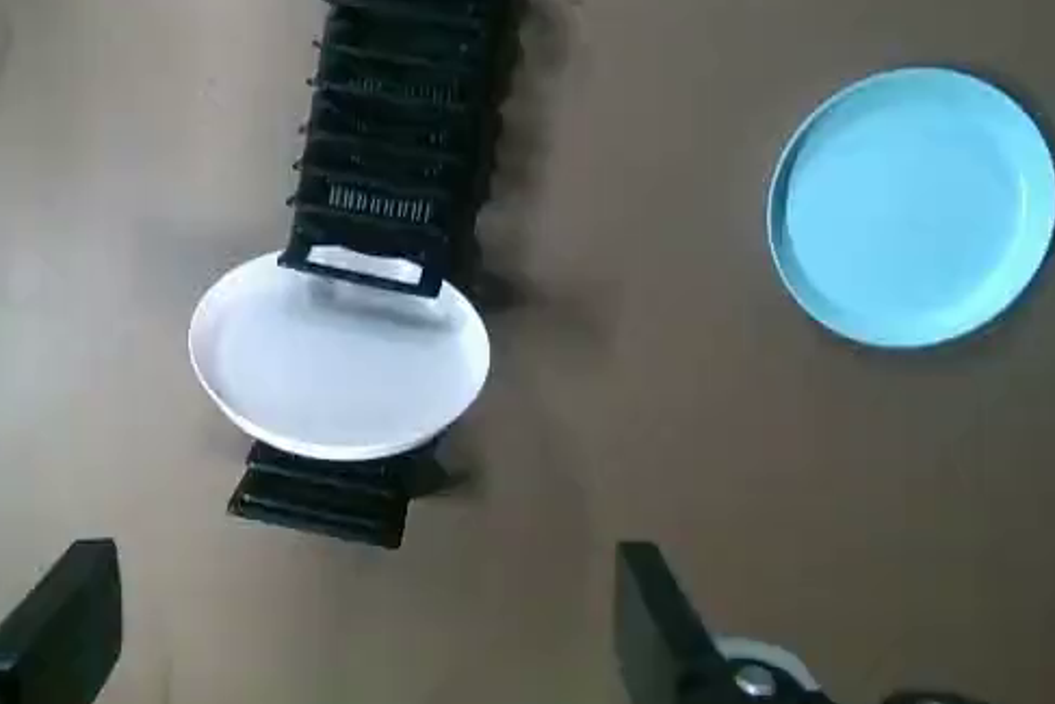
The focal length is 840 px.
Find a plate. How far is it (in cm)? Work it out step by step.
Location: (917, 206)
Edge pixels: (914, 68), (914, 347)
Size in the image = 347 − 68 = 279 px
Actual size ≈ 18.9 cm
Depth = focal length × actual size ÷ size in the image = 840 × 18.9 ÷ 279 = 56.9 cm
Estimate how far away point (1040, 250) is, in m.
0.554
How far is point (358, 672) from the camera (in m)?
0.662
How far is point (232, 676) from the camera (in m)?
0.673
